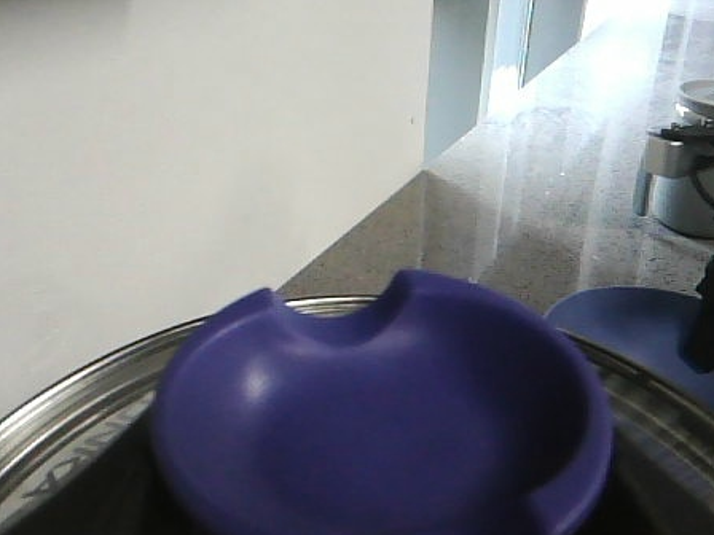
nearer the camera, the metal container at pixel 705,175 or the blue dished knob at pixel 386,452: blue dished knob
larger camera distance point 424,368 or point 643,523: point 424,368
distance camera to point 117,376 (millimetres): 181
